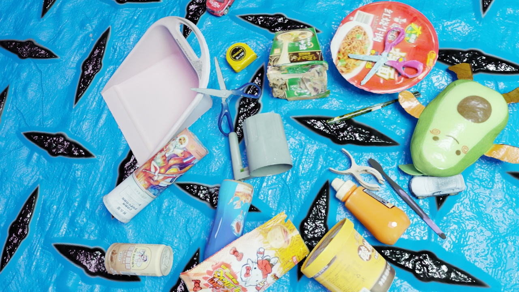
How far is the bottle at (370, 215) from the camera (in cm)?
66.2
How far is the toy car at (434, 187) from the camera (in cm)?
66.0
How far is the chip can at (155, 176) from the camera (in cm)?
74.2
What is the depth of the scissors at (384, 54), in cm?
68.0
